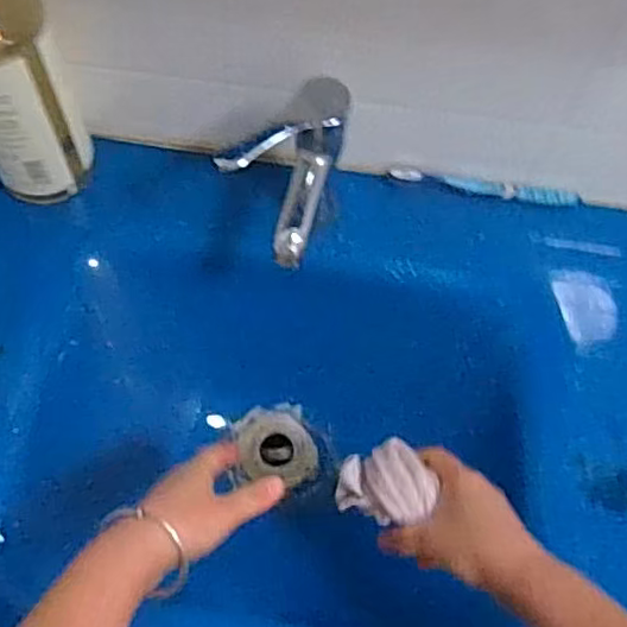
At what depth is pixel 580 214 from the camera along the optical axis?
72.7cm

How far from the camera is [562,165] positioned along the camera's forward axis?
706 millimetres

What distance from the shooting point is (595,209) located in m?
0.723

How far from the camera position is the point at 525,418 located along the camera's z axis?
0.686 m

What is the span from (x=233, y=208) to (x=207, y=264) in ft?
0.205

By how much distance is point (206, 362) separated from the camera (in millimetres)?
754

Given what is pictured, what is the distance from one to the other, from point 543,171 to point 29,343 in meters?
0.518

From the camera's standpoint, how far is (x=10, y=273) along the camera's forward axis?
2.211 ft

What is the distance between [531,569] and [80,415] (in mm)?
413

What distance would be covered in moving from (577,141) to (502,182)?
0.256 feet

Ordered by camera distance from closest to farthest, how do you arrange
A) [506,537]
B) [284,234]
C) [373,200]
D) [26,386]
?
[506,537] → [284,234] → [26,386] → [373,200]

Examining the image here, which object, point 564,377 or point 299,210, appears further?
point 564,377

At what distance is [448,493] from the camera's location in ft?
1.793

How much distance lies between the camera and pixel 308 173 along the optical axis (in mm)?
594

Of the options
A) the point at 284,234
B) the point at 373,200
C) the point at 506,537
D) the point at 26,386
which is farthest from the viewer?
the point at 373,200

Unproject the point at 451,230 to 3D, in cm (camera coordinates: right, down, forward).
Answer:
(13.4, -8.3, 71.8)

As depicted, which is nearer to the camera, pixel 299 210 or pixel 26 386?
pixel 299 210

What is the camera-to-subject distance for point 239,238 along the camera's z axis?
73.5cm

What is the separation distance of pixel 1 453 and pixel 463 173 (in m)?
0.510

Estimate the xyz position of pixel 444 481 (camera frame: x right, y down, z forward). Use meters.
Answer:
(0.094, 0.120, 0.559)

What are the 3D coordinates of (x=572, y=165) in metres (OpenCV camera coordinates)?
(0.247, -0.144, 0.703)

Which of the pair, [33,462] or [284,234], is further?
[33,462]

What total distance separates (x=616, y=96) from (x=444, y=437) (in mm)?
351
